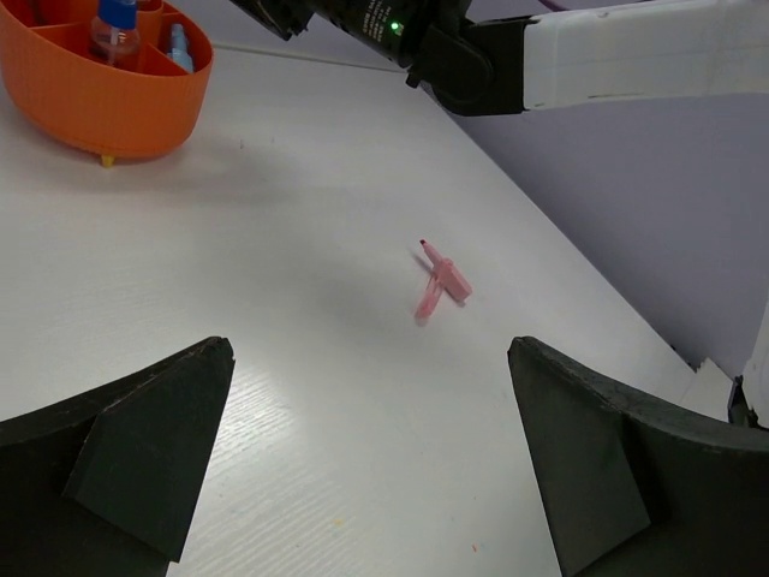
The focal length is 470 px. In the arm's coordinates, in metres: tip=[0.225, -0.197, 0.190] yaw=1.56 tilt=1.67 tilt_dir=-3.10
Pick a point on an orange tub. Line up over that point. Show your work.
Orange tub: at (113, 113)
Spot straight below the gripper: (232, 532)
Error right in the image ≈ -0.166 m
Error up in the image ≈ 0.251 m
Image right, in the arm's axes = (cos(yaw), sin(yaw)) = (cos(1.56), sin(1.56)) = (0.011, 1.000)
Image up, in the arm's axes = (-sin(yaw), cos(yaw)) = (-1.000, 0.011)
Move = error right * image right + error up * image up = -0.166 * (0.011, 1.000) + 0.251 * (-1.000, 0.011) = (-0.253, -0.163) m
New position = tip + move = (0.225, -0.197) + (-0.253, -0.163) = (-0.028, -0.360) m
Length of the move = sqrt((-0.253)^2 + (-0.163)^2) = 0.301 m
Lined up already (within 0.02 m)? 0.301 >= 0.02, so no
